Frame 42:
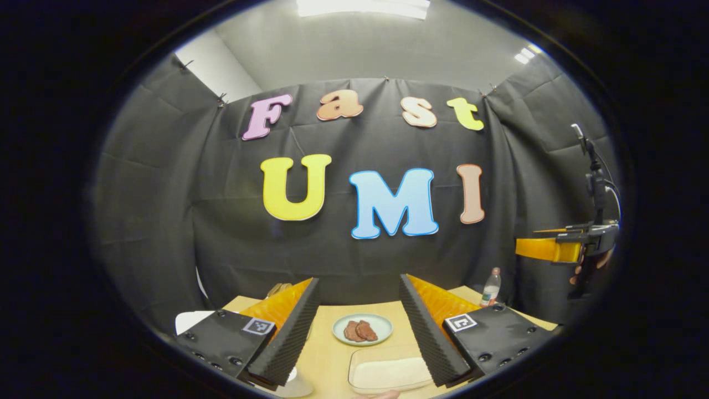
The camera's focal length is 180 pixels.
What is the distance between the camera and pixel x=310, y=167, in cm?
77.6cm
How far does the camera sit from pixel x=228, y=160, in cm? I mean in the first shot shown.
78.3cm
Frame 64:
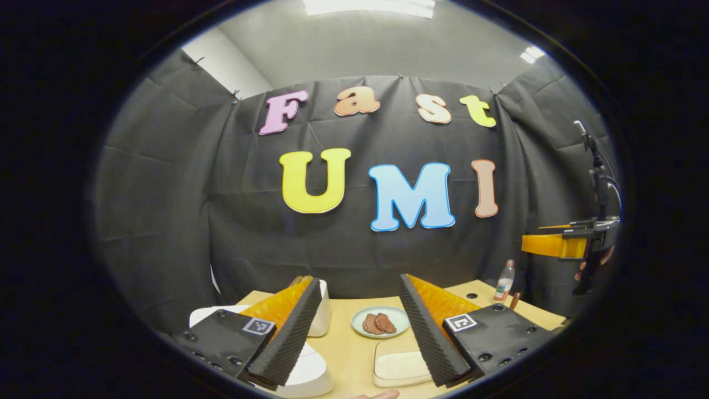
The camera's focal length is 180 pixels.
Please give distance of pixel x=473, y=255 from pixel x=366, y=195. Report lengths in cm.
63.7cm
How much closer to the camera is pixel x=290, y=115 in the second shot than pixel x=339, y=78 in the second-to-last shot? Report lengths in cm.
95.9cm
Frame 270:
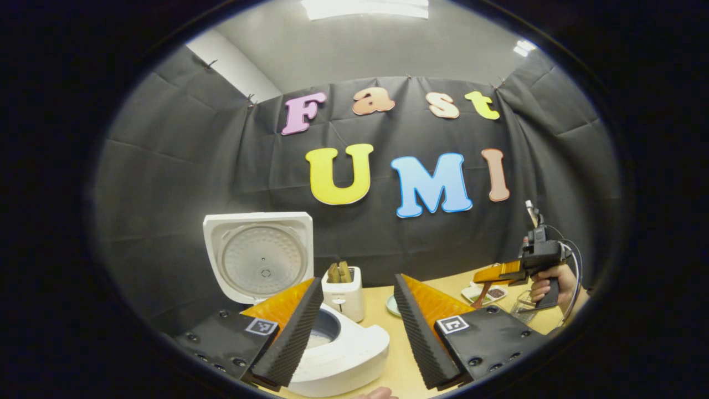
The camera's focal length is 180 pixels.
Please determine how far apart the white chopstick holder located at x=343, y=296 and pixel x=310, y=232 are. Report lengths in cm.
26.0cm
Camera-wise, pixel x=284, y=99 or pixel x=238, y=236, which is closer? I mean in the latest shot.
pixel x=238, y=236
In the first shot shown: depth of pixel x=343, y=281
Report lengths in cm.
72.6cm
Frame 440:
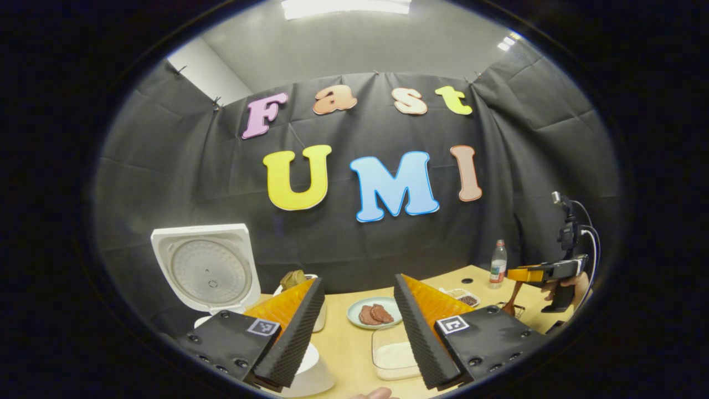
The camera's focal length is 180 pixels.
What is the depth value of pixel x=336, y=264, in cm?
76.7cm
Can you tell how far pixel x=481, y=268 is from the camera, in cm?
68.1cm
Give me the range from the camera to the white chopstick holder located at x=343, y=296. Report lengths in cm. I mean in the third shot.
46.9cm
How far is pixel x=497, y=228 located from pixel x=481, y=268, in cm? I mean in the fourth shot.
25.2cm
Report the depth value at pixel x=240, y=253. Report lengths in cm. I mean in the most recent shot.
33.6cm
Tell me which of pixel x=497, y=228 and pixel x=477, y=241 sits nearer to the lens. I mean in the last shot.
pixel x=497, y=228
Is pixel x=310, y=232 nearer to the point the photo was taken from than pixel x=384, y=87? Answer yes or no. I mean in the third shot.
yes
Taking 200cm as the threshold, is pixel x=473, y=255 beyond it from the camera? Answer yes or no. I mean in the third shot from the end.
no
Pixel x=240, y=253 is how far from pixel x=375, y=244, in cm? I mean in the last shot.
56.4cm
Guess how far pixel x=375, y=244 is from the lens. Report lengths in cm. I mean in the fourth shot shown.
76.6cm
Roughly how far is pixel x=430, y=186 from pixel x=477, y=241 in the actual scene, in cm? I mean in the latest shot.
43.8cm
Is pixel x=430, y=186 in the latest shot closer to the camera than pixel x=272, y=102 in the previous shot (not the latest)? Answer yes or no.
yes
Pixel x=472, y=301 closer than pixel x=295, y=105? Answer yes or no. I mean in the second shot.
yes
